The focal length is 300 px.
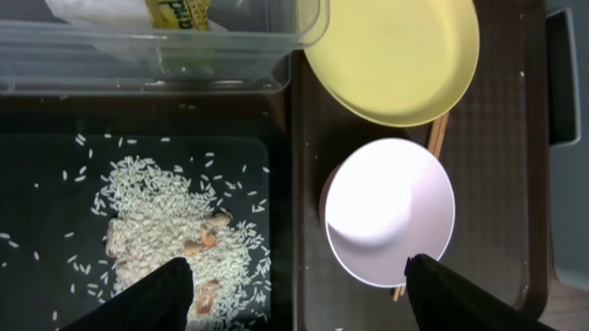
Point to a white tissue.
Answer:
(93,10)

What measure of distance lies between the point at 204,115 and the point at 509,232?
0.345 metres

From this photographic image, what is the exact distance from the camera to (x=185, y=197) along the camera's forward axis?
237 millimetres

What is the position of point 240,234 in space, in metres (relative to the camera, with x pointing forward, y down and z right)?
(0.250, 0.057, -0.047)

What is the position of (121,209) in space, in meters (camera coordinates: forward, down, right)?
(0.225, 0.033, -0.133)

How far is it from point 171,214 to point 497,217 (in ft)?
1.091

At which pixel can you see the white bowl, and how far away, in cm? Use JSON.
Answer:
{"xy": [386, 211], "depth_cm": 28.7}

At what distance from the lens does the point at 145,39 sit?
14.2 cm

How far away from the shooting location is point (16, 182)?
20.7 cm

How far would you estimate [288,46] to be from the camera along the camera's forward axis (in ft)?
0.536

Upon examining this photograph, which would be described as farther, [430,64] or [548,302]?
[548,302]

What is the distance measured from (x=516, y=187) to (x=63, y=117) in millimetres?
437

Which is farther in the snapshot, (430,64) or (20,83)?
(430,64)

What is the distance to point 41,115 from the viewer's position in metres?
0.207

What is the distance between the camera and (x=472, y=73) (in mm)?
291

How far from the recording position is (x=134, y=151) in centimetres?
22.8

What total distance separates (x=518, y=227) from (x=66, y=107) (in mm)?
449

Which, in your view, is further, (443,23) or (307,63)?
(443,23)

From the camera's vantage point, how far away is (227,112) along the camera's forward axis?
0.816 feet
